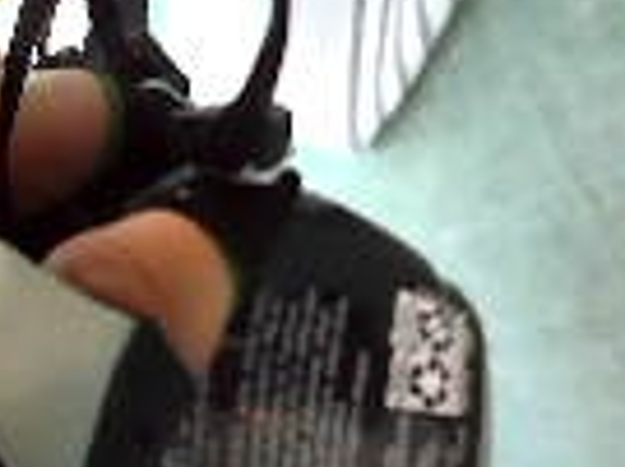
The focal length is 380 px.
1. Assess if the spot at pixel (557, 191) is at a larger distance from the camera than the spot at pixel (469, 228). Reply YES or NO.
NO.
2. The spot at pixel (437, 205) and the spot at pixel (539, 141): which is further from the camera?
The spot at pixel (437, 205).
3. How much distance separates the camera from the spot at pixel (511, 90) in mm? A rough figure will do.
102 mm.
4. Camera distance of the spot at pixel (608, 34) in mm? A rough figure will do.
69 mm.
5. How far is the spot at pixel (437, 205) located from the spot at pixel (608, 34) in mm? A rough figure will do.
94 mm.
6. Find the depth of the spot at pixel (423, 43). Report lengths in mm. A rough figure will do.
112 mm.
